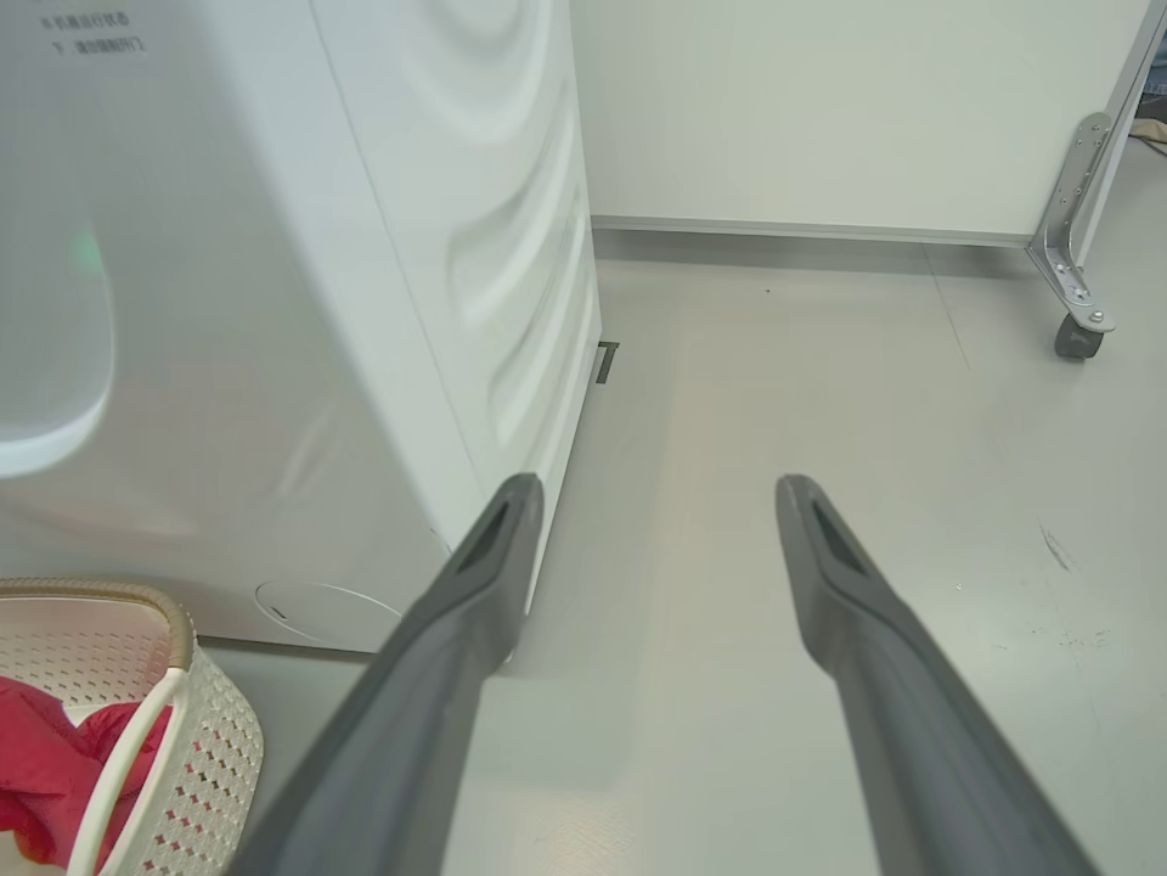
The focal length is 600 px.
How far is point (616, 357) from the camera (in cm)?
75.3
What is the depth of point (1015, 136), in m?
0.69
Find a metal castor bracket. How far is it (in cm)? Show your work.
Pixel: (1086, 326)
Opposite edges: (1070, 146), (1071, 358)
Size in pixels = sqrt((1071 - 1070)^2 + (358 - 146)^2) = 212 px
Physical size: about 25.3 cm
Depth = focal length * physical size / size in pixels = 600 * 25.3 / 212 = 71.6 cm
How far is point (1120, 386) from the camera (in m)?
0.68
